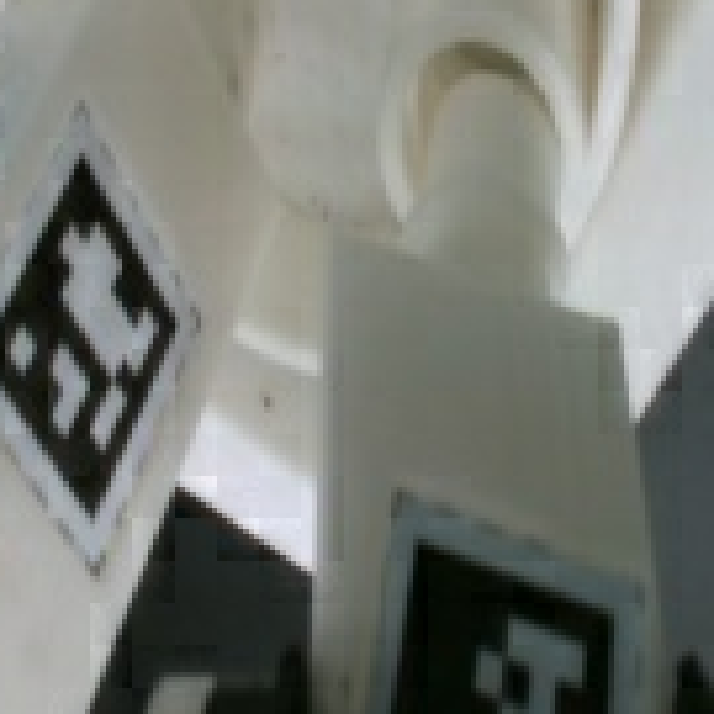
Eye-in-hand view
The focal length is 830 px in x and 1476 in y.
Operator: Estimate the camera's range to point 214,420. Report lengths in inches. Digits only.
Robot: 6.9
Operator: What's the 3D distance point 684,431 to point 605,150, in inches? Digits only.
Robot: 3.1
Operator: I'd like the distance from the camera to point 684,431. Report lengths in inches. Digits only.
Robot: 7.2
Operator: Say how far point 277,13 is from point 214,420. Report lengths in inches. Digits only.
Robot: 1.9
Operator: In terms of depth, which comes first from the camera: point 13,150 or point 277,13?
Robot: point 13,150
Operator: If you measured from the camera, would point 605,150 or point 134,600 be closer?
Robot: point 605,150
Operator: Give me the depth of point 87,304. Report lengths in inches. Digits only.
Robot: 4.7
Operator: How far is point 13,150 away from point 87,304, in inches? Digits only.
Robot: 0.6
